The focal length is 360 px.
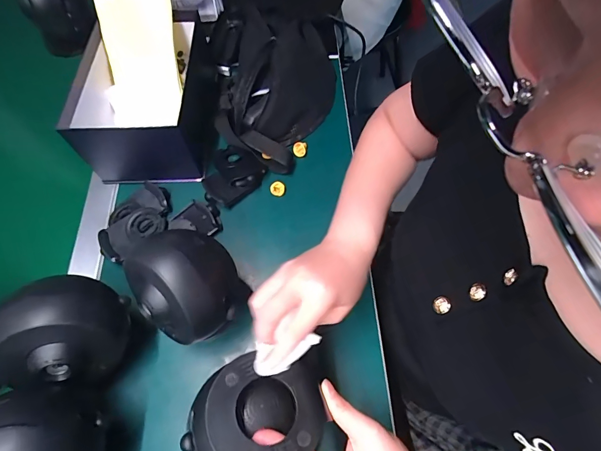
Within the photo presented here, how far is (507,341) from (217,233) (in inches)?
13.82

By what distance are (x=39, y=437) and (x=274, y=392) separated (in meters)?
0.180

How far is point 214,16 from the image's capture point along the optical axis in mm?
637

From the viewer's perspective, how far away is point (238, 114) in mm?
495

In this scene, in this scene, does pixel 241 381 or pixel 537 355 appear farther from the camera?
pixel 241 381

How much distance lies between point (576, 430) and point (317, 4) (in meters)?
0.652

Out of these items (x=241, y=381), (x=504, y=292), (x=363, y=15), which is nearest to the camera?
(x=504, y=292)

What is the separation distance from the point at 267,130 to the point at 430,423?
0.454 metres

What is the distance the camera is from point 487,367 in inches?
9.25

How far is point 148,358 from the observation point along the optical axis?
16.02 inches

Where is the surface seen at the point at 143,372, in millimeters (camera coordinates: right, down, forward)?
(-177, 165, 402)

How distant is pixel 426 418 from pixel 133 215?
0.472 m

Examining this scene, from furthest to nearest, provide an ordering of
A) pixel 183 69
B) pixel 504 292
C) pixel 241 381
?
1. pixel 183 69
2. pixel 241 381
3. pixel 504 292

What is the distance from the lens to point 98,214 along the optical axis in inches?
19.79

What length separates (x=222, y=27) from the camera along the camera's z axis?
604mm

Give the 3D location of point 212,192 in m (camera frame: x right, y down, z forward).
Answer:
(-0.119, -0.045, 0.485)

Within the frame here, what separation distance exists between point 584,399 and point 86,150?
0.525 meters

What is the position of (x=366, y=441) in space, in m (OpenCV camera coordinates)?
(0.053, 0.175, 0.289)

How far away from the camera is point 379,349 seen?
0.418 metres

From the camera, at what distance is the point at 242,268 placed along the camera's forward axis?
45.2 centimetres

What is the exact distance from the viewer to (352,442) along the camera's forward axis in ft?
0.960

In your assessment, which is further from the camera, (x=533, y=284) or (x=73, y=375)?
(x=73, y=375)

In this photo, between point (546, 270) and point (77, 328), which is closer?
point (546, 270)
